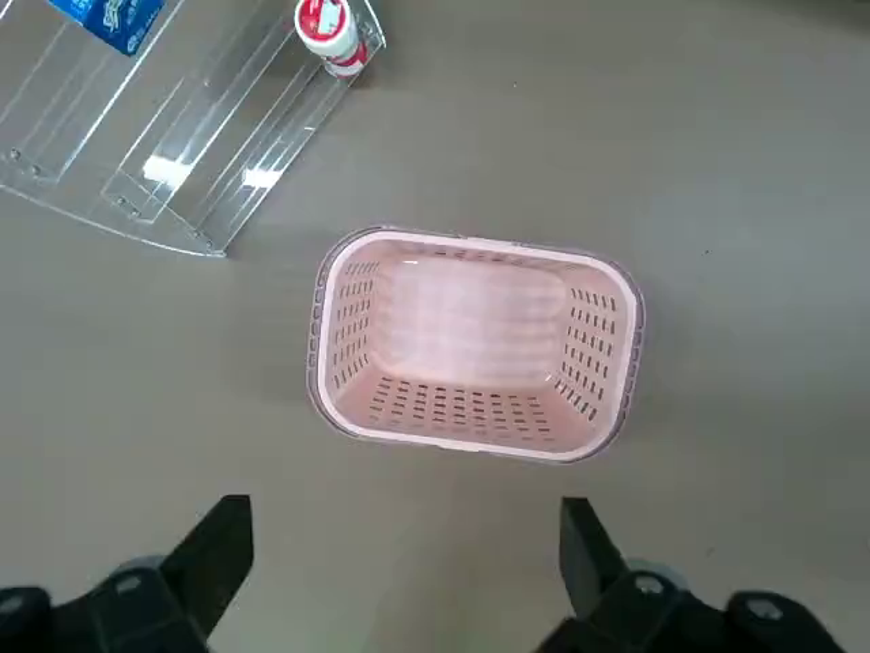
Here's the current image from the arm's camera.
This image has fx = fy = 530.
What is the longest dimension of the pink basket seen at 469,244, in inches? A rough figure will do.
I'd put the pink basket seen at 469,244 at 12 in.

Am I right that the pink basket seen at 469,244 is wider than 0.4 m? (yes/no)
No

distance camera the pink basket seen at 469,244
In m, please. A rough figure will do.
0.47 m from the camera.

